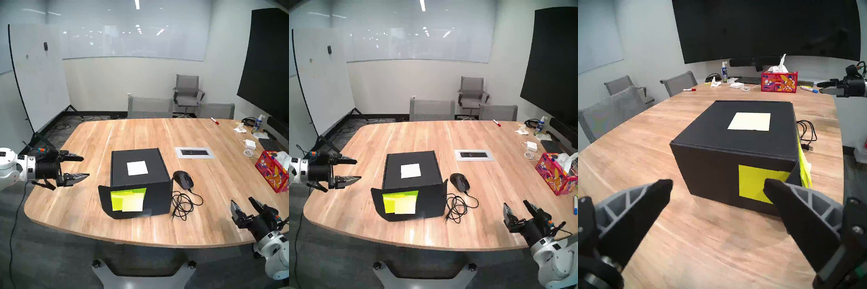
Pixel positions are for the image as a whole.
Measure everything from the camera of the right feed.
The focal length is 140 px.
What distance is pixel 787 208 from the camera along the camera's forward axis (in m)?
0.082

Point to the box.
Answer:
(712, 167)

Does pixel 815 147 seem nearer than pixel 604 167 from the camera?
Yes

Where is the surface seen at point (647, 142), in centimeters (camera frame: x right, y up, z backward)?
(-31.5, 0.9, -57.3)

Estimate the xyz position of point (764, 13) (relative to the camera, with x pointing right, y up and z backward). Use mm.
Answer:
(338, 1044, -957)

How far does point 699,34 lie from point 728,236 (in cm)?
163.6

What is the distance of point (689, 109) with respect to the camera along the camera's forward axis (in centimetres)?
83.2

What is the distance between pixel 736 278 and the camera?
0.632 feet

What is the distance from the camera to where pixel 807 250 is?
6.2 centimetres

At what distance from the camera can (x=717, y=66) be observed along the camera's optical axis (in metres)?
1.515

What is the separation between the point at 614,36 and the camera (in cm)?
180.9

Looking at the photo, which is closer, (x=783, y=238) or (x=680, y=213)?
(x=783, y=238)

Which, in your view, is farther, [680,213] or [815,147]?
[815,147]

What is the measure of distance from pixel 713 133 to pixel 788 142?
0.420 feet

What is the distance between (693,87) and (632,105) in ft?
2.024

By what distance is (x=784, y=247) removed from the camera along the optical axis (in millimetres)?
222

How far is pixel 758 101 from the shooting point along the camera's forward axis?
14.61 inches
